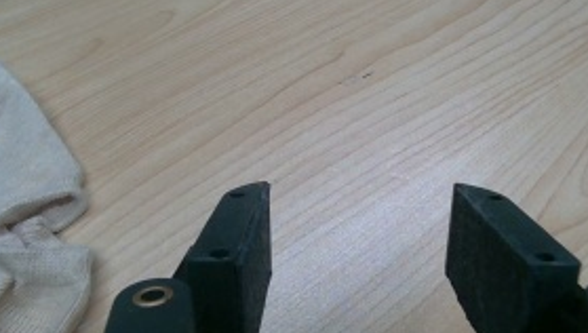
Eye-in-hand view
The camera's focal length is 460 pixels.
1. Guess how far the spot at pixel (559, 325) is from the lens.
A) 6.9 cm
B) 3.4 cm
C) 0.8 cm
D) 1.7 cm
A)
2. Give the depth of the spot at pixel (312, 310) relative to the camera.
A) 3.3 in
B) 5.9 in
B)
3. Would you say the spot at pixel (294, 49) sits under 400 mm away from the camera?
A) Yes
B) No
A)
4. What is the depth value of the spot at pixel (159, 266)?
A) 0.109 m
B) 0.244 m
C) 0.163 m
C)
